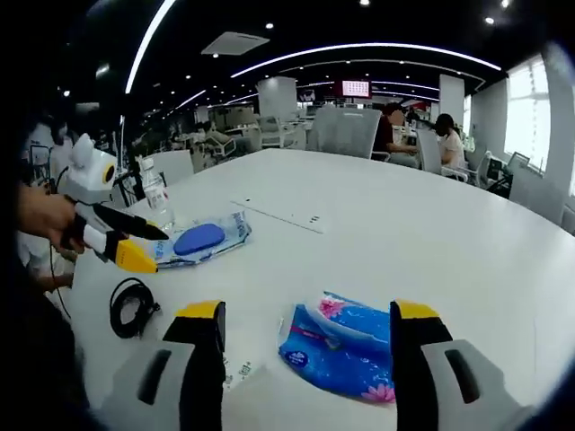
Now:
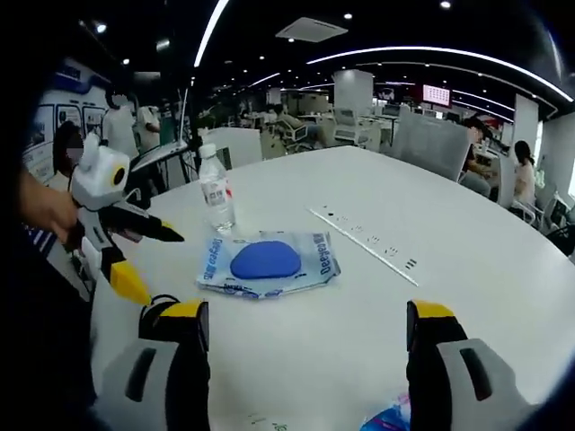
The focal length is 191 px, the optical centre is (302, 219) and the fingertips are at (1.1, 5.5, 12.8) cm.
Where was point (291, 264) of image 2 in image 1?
[217, 236]
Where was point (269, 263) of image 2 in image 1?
[201, 239]
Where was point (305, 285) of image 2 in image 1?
[228, 247]
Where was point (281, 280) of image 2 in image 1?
[211, 248]
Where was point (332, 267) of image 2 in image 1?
[246, 229]
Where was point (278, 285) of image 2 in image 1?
[208, 251]
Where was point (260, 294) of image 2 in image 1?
[196, 260]
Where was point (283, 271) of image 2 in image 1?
[211, 241]
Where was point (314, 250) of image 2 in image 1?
[233, 224]
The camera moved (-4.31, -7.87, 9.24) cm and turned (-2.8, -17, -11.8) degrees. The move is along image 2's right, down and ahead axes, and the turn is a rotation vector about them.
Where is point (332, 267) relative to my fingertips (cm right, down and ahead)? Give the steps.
Match in image 1: (246, 229)
Lens distortion: small
With the camera's turn undone = (246, 229) rotated by (2.8, 17, 11.8) degrees = (304, 214)
Disparity in y = 214 - 267 = -53 px
Pixels from centre = 214 - 219 = -5 px
Depth = (focal length · move down - pixels from centre · move ahead) / disparity = (191 · (-7.87) - (-5) · 9.24) / (-53) = (-1503.17 - (-46.2)) / (-53) = -1456.97 / (-53) = 27.5 cm
Right of the camera ≈ 4.4 cm
Down from the camera ≈ 7.1 cm
From the fingertips = (right, down, depth) - fingertips = (4.4, 7.1, 27.5) - (1.1, 5.5, 12.8) = (3.3, 1.6, 14.7) cm
Between the fingers? no
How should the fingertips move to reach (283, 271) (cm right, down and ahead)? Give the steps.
Match in image 1: (211, 241)
Lens distortion: small
With the camera's turn undone = (211, 241) rotated by (2.8, 17, 11.8) degrees = (272, 218)
Disparity in y = 218 - 271 = -53 px
Pixels from centre = 218 - 219 = -1 px
Depth = (focal length · move down - pixels from centre · move ahead) / disparity = (191 · (-7.87) - (-1) · 9.24) / (-53) = (-1503.17 - (-9.24)) / (-53) = -1493.93 / (-53) = 28.2 cm
Right of the camera ≈ -2.9 cm
Down from the camera ≈ 7.9 cm
From the fingertips = (right, down, depth) - fingertips = (-2.9, 7.9, 28.2) - (1.1, 5.5, 12.8) = (-4.0, 2.4, 15.4) cm
Between the fingers? no
